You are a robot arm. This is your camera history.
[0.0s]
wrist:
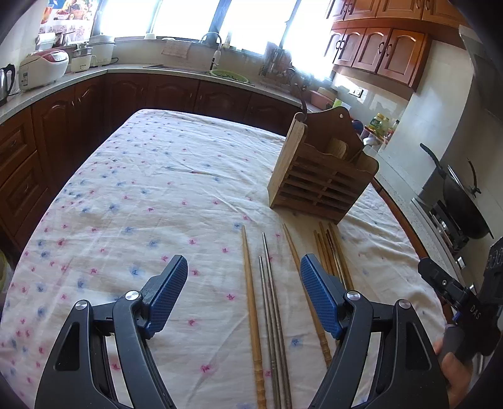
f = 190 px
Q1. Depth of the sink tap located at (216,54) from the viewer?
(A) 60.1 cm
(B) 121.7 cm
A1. B

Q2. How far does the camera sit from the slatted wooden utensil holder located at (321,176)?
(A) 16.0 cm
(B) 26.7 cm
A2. B

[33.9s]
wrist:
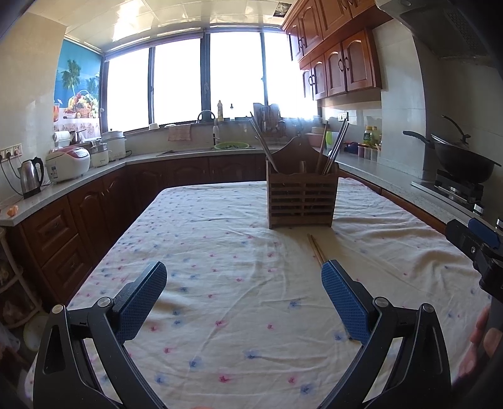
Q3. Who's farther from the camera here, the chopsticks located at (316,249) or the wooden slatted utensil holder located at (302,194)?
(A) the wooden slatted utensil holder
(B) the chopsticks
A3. A

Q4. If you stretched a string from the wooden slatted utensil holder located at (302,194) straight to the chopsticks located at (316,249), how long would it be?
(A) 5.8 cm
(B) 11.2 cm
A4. B

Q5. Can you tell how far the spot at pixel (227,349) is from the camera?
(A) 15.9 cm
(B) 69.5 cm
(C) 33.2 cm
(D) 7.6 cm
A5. A

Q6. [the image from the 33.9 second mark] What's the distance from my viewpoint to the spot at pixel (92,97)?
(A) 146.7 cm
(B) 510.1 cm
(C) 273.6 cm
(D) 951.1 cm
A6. A

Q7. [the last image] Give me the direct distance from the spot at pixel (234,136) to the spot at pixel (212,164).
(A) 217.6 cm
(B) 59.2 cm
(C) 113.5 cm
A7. B

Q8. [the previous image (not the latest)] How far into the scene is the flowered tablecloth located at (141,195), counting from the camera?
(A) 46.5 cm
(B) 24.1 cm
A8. B

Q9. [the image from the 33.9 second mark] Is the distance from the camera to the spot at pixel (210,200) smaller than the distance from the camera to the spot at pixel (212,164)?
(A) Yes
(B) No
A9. A

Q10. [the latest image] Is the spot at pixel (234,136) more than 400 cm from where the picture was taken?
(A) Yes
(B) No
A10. B

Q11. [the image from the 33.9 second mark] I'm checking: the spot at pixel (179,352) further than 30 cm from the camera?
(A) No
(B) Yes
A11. A

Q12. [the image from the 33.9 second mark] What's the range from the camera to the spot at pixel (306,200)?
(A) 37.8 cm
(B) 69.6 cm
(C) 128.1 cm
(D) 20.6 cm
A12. A

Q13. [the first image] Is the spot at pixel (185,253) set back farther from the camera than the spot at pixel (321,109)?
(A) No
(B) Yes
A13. A

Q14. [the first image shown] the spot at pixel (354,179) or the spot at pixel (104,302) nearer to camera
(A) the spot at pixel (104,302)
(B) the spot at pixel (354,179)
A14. A

